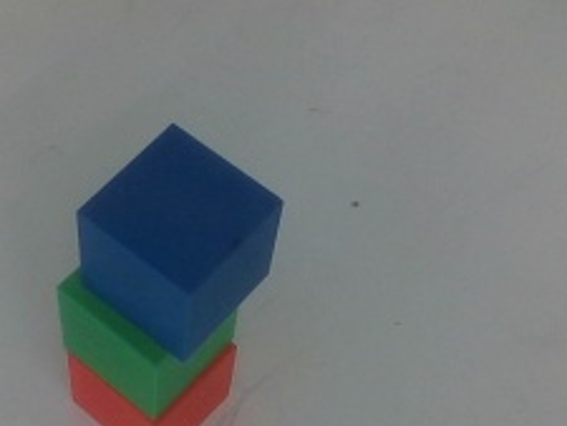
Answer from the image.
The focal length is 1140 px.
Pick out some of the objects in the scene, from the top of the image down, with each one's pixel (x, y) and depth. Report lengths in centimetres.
- blue cube: [180, 238]; 37.9 cm
- green cube: [104, 341]; 42.4 cm

